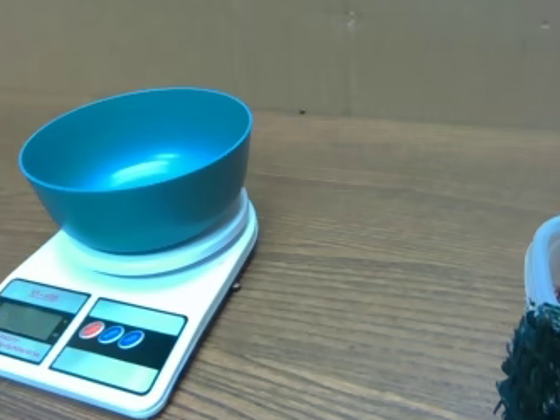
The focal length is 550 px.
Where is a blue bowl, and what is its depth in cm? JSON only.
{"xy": [132, 165], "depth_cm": 47.0}
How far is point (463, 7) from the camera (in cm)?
55.3
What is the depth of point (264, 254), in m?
0.423
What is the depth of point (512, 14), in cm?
53.9
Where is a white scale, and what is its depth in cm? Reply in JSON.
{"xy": [98, 316], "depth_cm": 34.7}
